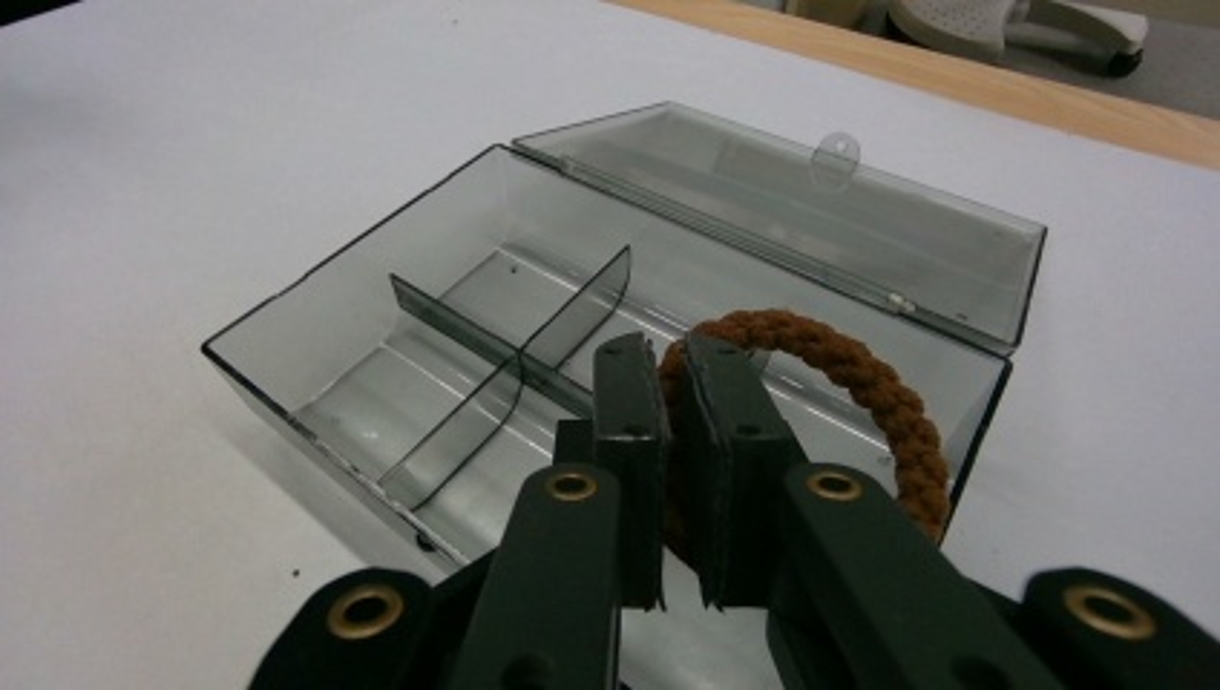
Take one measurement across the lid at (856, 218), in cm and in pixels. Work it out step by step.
Physical span ≈ 20.2 cm
Edge pixels: (615, 116), (1028, 291)
Apparent span = √((1028 − 615)² + (291 − 116)²) = 449 px
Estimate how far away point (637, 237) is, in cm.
21.8
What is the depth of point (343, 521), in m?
0.183
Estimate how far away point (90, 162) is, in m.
0.312
